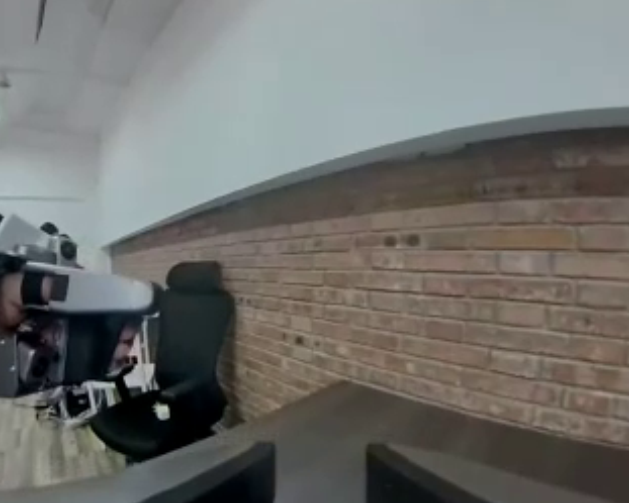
Is the gap between the camera and the spot at (61, 118) smaller than 1.5 metres? Write 1 for yes and 0 for no. 0
Is the gap between the camera and the spot at (122, 69) smaller than 5 metres? Write 1 for yes and 0 for no. 1
Is the gap between the camera and the spot at (553, 455) smaller than 0.3 metres? Write 1 for yes and 0 for no. 0
Is the gap between the camera and the spot at (94, 182) smaller than 9 metres? Write 1 for yes and 0 for no. 1
Is the gap between the camera and the spot at (235, 110) smaller than 0.8 metres? Write 1 for yes and 0 for no. 0
Is the gap between the camera and the spot at (524, 374) smaller than 0.4 metres? Write 1 for yes and 0 for no. 0
How far away from the viewer does the spot at (334, 144) sit? A rough figure will do. roughly 0.8 metres
